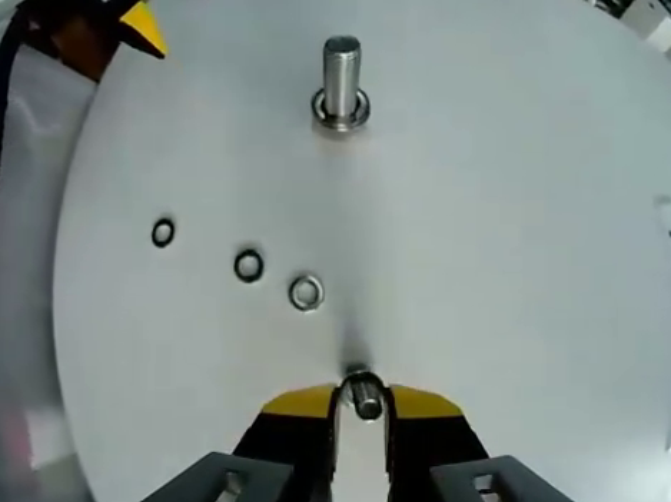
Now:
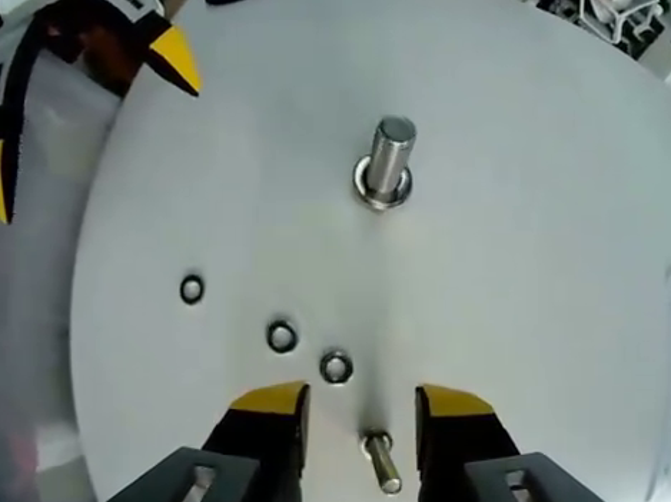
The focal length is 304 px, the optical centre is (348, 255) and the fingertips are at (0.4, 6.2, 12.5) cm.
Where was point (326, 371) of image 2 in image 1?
[296, 297]
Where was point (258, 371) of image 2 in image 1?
[227, 304]
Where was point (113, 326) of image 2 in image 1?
[93, 285]
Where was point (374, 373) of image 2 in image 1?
[347, 302]
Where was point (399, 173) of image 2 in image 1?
[355, 94]
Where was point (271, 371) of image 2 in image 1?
[240, 302]
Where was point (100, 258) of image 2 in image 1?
[81, 223]
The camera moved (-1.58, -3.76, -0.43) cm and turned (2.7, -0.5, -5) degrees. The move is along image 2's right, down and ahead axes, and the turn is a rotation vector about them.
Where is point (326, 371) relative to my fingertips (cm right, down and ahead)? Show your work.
In image 1: (296, 297)
Lens distortion: too large to triangulate
Depth: about 16.2 cm
Right of the camera: about -1.2 cm
Down from the camera: about 6.6 cm
Offset = (right, down, depth) - fingertips = (-1.2, 6.6, 16.2) - (0.4, 6.2, 12.5) = (-1.6, 0.4, 3.7) cm
Between the fingers? no
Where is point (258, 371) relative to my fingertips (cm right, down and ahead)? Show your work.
In image 1: (227, 304)
Lens distortion: too large to triangulate
Depth: about 16.1 cm
Right of the camera: about -5.2 cm
Down from the camera: about 6.7 cm
Offset = (right, down, depth) - fingertips = (-5.2, 6.7, 16.1) - (0.4, 6.2, 12.5) = (-5.6, 0.5, 3.6) cm
Between the fingers? no
